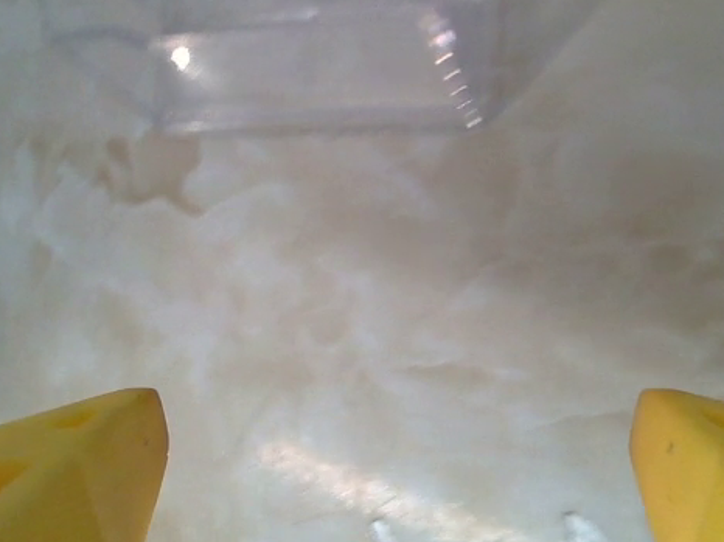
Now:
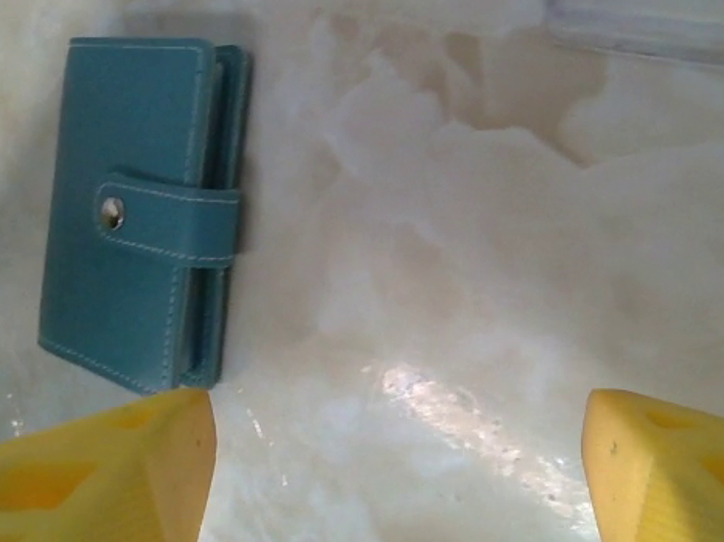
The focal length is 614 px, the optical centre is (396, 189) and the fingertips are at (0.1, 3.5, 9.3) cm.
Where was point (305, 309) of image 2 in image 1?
[41, 371]
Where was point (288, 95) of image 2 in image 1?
[8, 208]
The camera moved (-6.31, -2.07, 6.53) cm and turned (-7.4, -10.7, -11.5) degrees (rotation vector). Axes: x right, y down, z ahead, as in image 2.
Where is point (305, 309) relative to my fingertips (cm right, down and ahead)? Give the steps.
Match in image 1: (41, 371)
Lens distortion: small
With the camera's turn undone = (41, 371) rotated by (7.4, 10.7, 11.5) degrees = (168, 221)
Disparity in x = 168 - 305 = -137 px
Pixels from centre = 168 - 396 = -228 px
Depth = (focal length * move right - pixels from centre * move ahead) / disparity = (614 * (-6.31) - (-228) * 6.53) / (-137) = (-3874.34 - (-1488.84)) / (-137) = -2385.5 / (-137) = 17.4 cm
Right of the camera = (x - centre x) * depth / focal length = (305 - 396) * 17.4 / 614 = -2.6 cm
Down from the camera = (y - centre y) * depth / focal length = (309 - 189) * 17.4 / 614 = 3.4 cm
From the fingertips = (right, down, depth) - fingertips = (-2.6, 3.4, 17.4) - (0.1, 3.5, 9.3) = (-2.7, -0.1, 8.1) cm
If I closed now, would that point be between the fingertips? no
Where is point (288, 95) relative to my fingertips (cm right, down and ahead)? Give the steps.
Match in image 1: (8, 208)
Lens distortion: small
With the camera's turn undone = (8, 208) rotated by (7.4, 10.7, 11.5) degrees = (160, 70)
Disparity in x = 160 - 288 = -128 px
Pixels from centre = 160 - 396 = -236 px
Depth = (focal length * move right - pixels from centre * move ahead) / disparity = (614 * (-6.31) - (-236) * 6.53) / (-128) = (-3874.34 - (-1541.08)) / (-128) = -2333.26 / (-128) = 18.2 cm
Right of the camera = (x - centre x) * depth / focal length = (288 - 396) * 18.2 / 614 = -3.2 cm
Down from the camera = (y - centre y) * depth / focal length = (95 - 189) * 18.2 / 614 = -2.8 cm
From the fingertips = (right, down, depth) - fingertips = (-3.2, -2.8, 18.2) - (0.1, 3.5, 9.3) = (-3.3, -6.3, 8.9) cm
If I closed now, would that point be between the fingertips? no
